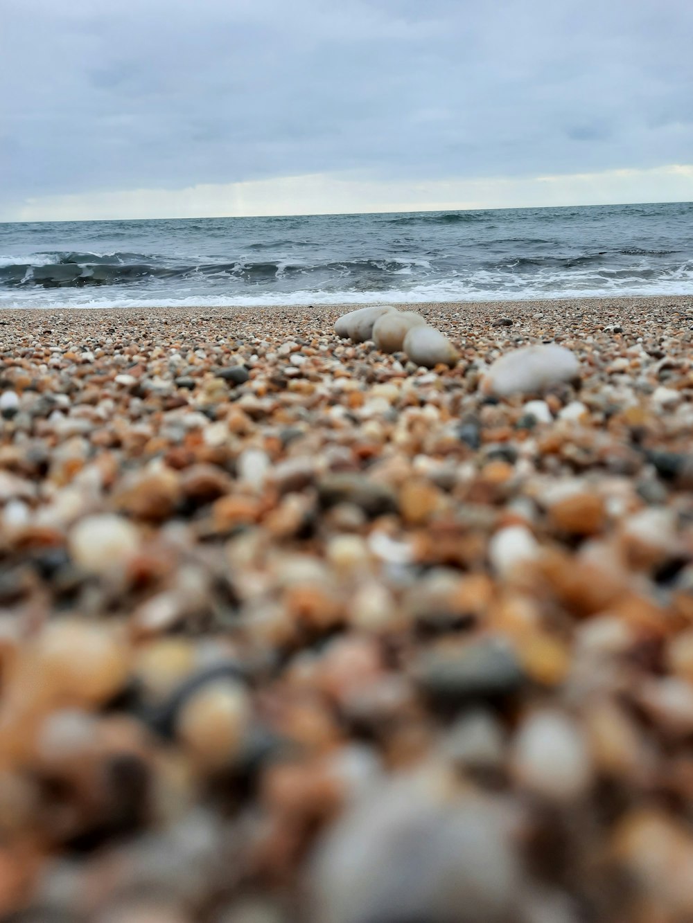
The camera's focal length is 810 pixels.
The camera sees the large white stone at (531, 370) at a depth of 13.9 inches.
The vector from the small stone at (470, 673) to the spot at (520, 549) has a length of 1.9 inches.
From the viewpoint of this photo, the small stone at (470, 673) is 6.7 inches away.
In camera coordinates, the spot at (520, 549) has a depth of 8.2 inches.
